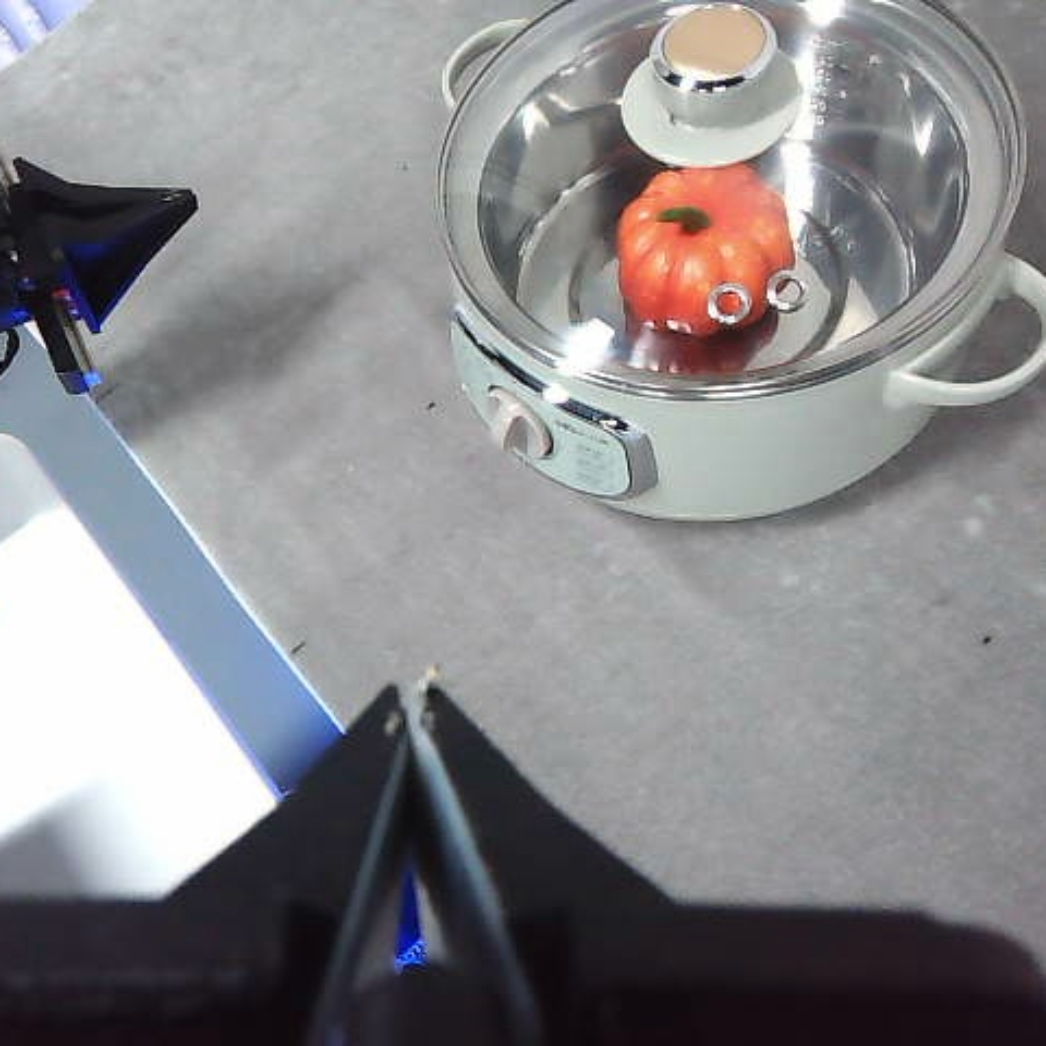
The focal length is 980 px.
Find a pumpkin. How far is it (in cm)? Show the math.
Pixel: (702, 238)
Edges: (618, 260), (794, 246)
Apparent span = sqrt((794 - 618)**2 + (260 - 246)**2) = 177 px
Physical span ~ 7.8 cm
Depth = focal length * physical span / apparent span = 980 * 7.8 / 177 = 43.2 cm
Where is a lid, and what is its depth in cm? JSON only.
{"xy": [829, 155], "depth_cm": 48.6}
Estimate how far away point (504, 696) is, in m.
0.486
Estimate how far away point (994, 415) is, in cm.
48.7
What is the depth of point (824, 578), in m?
0.474
